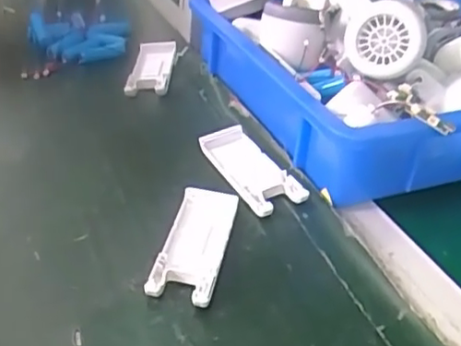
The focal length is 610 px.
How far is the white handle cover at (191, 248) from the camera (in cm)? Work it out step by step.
Edge pixels: (228, 193), (194, 306)
Actual span ≈ 7.9 cm
Span in the image = √((228 − 194)² + (306 − 193)²) = 118 px
Depth = focal length × actual span / span in the image = 610 × 7.9 / 118 = 40.8 cm
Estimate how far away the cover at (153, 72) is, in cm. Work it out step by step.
Edge pixels: (158, 42), (158, 95)
Actual span ≈ 5.4 cm
Span in the image = 95 − 42 = 53 px
Depth = focal length × actual span / span in the image = 610 × 5.4 / 53 = 62.2 cm
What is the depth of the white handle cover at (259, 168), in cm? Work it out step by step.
Edge pixels: (219, 130), (296, 204)
Actual span ≈ 8.4 cm
Span in the image = √((296 − 219)² + (204 − 130)²) = 107 px
Depth = focal length × actual span / span in the image = 610 × 8.4 / 107 = 47.9 cm
